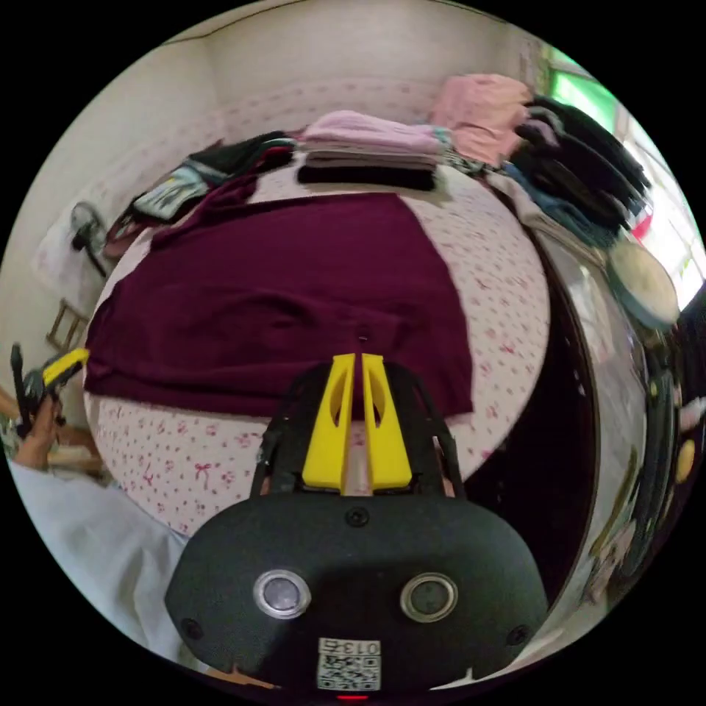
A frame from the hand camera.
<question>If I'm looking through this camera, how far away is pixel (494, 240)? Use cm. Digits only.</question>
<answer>34.4</answer>
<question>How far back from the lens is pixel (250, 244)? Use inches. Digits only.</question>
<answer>13.1</answer>
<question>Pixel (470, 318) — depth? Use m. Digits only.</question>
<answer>0.266</answer>
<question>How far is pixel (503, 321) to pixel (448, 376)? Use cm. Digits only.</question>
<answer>14.7</answer>
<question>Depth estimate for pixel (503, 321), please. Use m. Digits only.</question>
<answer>0.264</answer>
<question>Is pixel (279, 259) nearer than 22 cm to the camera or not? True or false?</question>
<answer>False.</answer>
